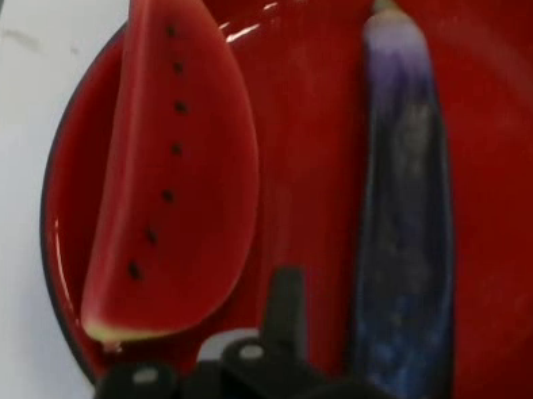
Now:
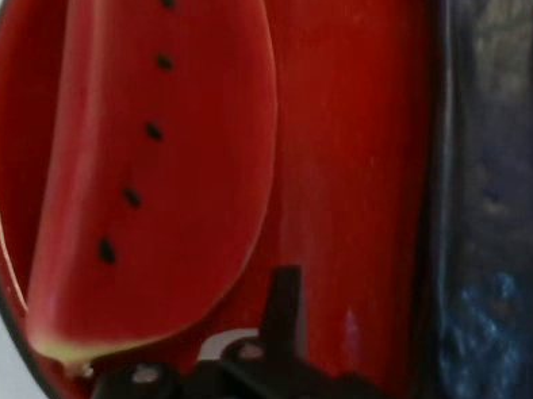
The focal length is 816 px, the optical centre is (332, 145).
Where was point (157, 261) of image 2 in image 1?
[166, 282]
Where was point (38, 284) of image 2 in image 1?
[89, 291]
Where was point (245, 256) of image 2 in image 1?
[229, 286]
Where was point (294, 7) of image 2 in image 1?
[274, 111]
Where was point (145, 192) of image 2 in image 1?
[160, 235]
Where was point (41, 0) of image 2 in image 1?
[94, 106]
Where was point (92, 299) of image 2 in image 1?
[123, 302]
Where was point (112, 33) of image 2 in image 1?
[144, 130]
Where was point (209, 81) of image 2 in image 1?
[207, 163]
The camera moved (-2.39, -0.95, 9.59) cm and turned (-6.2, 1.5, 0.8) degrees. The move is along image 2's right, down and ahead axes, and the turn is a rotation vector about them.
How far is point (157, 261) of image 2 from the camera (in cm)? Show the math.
In image 1: (166, 282)
Lens distortion: small
Without the rotation = (166, 282) rotated by (6.2, -1.5, -0.8) degrees = (147, 195)
Disparity in y = 195 - 261 = -66 px
Pixels from centre = 195 - 145 = 50 px
Depth = (focal length × move down - pixels from centre × move ahead) / disparity = (816 × (-0.95) - 50 × 9.59) / (-66) = (-775.2 - 479.5) / (-66) = -1254.7 / (-66) = 19.0 cm
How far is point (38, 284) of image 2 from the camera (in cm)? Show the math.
In image 1: (89, 291)
Lens distortion: small
Without the rotation = (89, 291) rotated by (6.2, -1.5, -0.8) degrees = (70, 206)
Disparity in y = 206 - 284 = -78 px
Pixels from centre = 206 - 145 = 61 px
Depth = (focal length × move down - pixels from centre × move ahead) / disparity = (816 × (-0.95) - 61 × 9.59) / (-78) = (-775.2 - 584.99) / (-78) = -1360.19 / (-78) = 17.4 cm
